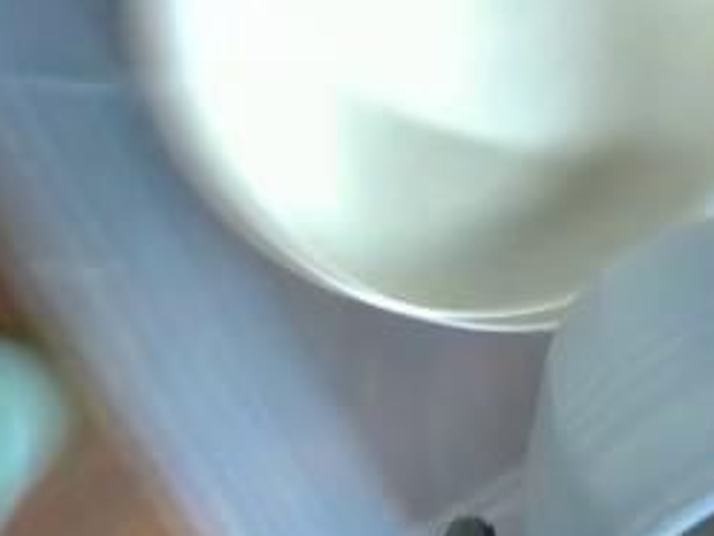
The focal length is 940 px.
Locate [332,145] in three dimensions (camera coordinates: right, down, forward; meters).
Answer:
(-0.007, -0.043, 0.333)

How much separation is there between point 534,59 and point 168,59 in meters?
0.131

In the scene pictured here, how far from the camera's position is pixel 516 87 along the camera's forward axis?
0.347 m

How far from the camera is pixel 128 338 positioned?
1.243 ft

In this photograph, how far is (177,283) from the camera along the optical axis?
0.377 meters

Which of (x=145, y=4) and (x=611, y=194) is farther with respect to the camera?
(x=145, y=4)

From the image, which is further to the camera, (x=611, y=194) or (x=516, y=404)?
(x=516, y=404)

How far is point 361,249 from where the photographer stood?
1.022 ft

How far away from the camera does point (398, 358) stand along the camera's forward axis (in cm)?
37.3

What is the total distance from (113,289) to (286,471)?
0.315ft

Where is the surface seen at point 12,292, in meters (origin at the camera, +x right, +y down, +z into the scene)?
(-0.127, 0.009, 0.381)

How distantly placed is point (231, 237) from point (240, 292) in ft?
0.070

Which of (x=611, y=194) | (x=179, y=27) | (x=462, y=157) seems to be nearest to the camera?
(x=179, y=27)

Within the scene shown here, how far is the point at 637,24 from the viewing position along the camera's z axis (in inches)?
13.19

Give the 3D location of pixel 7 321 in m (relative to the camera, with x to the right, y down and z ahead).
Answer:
(-0.129, 0.020, 0.381)

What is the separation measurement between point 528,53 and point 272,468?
0.617 feet

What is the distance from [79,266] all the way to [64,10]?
9.7 centimetres

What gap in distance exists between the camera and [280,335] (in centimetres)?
37.5

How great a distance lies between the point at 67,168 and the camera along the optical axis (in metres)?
0.378

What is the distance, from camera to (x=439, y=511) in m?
0.375

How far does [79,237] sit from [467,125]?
0.505ft

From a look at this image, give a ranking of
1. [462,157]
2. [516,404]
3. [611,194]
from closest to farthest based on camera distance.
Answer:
[611,194] → [462,157] → [516,404]

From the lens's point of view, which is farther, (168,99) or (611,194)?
(168,99)
